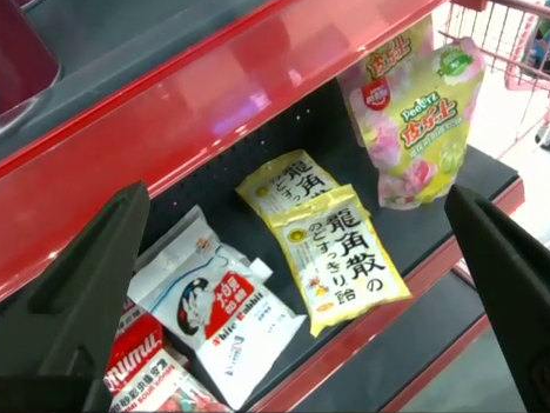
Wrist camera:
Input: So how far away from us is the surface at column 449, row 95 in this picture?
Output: about 0.476 m
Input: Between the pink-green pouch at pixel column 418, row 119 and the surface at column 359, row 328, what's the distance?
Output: about 0.273 m
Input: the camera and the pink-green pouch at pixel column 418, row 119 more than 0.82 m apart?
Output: no
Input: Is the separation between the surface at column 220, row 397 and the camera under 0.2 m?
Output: no
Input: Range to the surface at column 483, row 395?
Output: about 0.865 m
